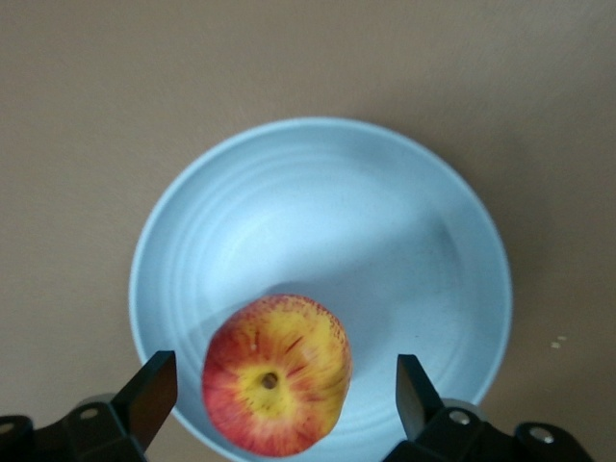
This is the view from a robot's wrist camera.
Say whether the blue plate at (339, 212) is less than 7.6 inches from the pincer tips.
Yes.
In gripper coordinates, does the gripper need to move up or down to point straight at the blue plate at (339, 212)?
It's up.
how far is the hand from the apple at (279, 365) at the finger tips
Around 0.007 metres, I'd say.
